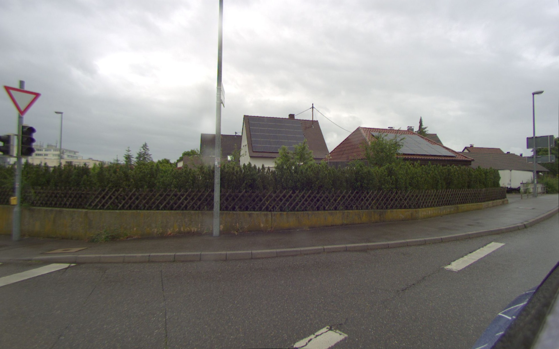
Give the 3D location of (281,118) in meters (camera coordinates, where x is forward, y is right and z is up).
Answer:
(34.69, 0.69, 6.13)

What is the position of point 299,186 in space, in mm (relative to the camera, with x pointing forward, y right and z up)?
(8257, 672, -426)

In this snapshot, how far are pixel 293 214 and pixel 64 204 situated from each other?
6.71 meters

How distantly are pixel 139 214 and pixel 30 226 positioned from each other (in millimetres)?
3618

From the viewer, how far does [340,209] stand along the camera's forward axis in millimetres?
8425

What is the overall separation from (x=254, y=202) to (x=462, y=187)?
916 cm

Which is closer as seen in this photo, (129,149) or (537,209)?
(537,209)

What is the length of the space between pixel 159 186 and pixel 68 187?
272 cm

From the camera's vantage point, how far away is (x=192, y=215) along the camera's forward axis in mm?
7753

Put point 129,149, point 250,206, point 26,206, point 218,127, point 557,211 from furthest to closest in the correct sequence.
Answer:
point 129,149, point 557,211, point 26,206, point 250,206, point 218,127

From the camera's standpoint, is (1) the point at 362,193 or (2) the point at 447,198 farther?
(2) the point at 447,198

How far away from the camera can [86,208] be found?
7913mm

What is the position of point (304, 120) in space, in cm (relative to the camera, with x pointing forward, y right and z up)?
(3557, 347, 605)

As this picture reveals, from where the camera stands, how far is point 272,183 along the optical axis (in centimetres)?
823

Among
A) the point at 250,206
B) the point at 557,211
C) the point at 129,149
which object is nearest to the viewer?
the point at 250,206

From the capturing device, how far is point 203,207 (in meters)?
7.84

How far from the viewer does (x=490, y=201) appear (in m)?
12.7

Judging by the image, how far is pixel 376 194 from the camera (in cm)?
891

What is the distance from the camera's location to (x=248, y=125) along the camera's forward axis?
3273 centimetres

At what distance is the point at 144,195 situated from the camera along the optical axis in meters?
7.84

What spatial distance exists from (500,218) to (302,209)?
262 inches

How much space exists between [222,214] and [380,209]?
476 centimetres

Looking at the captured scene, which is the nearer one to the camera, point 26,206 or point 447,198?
point 26,206
